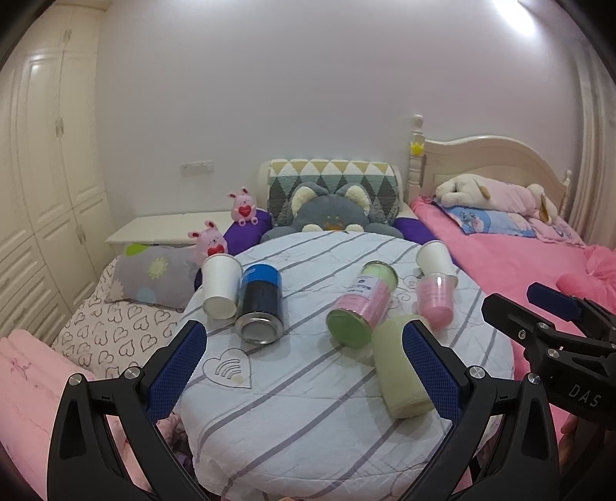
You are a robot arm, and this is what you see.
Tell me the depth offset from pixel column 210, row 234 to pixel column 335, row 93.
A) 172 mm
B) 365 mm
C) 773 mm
B)
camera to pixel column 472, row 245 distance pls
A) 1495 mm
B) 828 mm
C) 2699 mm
B)
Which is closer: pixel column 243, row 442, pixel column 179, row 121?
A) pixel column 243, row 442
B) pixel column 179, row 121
A)
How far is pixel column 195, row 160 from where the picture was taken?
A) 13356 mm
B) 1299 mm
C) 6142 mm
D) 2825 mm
B)
